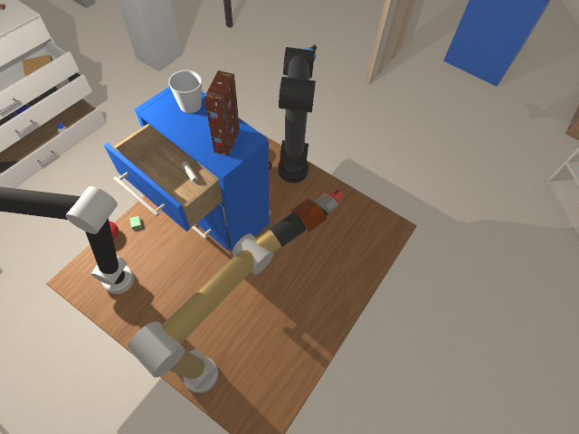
**From the camera, how far is the cup at 185,84? Use m.**
1.12 m

**What is the distance between the camera and the box at 223,112? Use m.**
0.93 m

**I want the depth gap: how far behind the spot at 364,360 is the spot at 282,127? Use m.**
0.68 m

